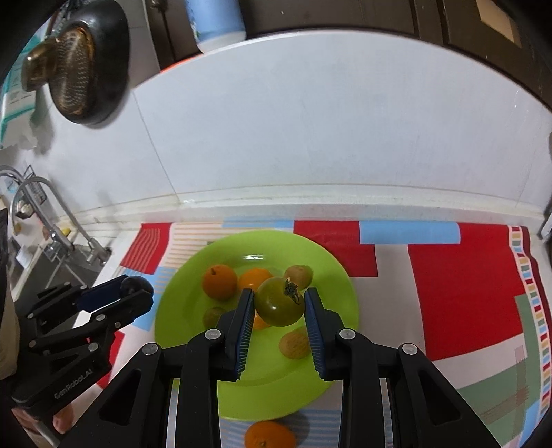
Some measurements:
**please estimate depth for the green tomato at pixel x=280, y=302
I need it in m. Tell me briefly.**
Somewhere near 0.104 m.

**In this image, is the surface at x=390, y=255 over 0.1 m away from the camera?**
yes

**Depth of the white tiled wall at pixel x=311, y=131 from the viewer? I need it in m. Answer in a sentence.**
That's 0.208 m.

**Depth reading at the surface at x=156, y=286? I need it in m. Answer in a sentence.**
That's 0.259 m.

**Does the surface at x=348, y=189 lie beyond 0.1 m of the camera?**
yes

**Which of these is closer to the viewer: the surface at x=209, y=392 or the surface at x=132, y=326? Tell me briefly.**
The surface at x=209, y=392, I think.

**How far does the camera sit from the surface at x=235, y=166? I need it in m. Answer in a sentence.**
I'd estimate 0.258 m.

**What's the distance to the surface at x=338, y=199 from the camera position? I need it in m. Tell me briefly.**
0.256 m from the camera.

